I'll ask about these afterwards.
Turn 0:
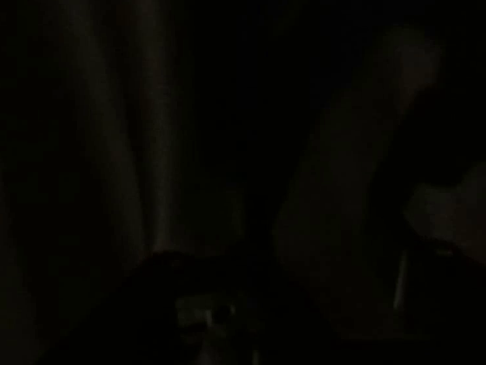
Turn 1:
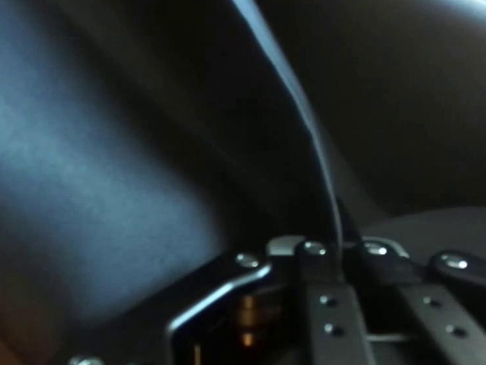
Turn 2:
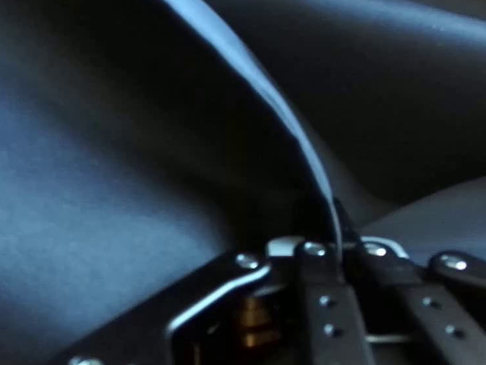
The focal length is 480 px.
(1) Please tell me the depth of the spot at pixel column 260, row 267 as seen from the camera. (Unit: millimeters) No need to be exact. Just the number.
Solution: 119
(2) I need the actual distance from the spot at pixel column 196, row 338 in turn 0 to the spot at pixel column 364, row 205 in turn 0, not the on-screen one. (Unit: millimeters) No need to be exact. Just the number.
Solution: 78
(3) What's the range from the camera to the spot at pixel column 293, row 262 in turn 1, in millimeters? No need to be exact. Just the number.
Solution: 126
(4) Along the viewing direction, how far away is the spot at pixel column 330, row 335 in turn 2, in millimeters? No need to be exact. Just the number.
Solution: 88
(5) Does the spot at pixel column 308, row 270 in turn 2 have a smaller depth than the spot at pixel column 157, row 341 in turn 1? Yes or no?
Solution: no
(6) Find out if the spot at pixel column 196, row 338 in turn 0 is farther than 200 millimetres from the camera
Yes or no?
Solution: no
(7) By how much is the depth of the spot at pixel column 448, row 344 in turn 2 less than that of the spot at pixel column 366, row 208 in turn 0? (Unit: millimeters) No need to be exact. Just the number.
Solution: 82
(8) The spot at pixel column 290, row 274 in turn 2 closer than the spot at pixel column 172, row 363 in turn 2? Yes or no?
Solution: no
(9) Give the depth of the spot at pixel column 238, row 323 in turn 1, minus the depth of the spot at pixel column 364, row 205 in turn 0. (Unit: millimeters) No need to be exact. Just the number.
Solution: -45
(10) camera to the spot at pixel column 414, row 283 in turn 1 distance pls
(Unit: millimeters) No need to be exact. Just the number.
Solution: 107
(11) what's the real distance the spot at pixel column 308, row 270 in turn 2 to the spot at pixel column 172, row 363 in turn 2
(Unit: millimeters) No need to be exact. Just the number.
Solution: 41
